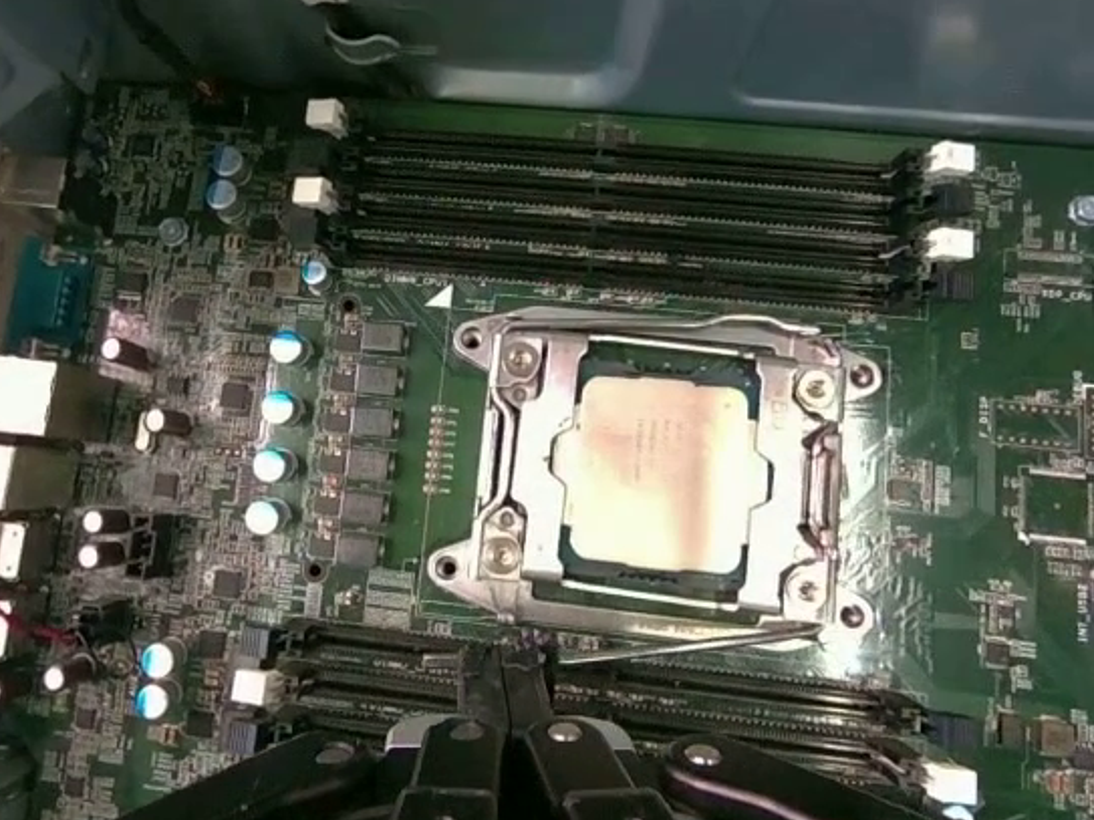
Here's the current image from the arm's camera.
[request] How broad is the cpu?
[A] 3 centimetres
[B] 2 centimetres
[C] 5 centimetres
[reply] [C] 5 centimetres
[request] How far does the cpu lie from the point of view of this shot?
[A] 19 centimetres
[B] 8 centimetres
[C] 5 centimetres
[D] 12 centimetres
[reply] [A] 19 centimetres
